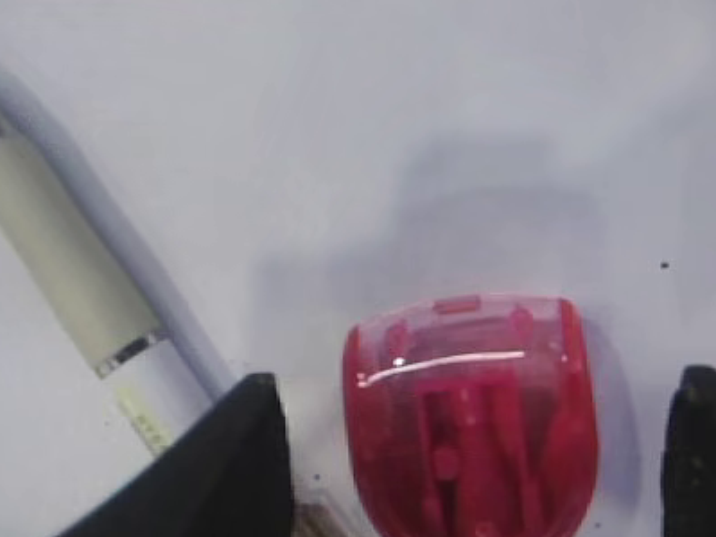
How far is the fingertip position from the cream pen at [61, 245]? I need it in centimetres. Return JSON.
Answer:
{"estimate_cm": 6.8}
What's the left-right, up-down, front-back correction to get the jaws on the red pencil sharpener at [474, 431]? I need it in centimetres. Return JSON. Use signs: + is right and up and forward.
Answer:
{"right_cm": 0.1, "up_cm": -1.1, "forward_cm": 0.6}
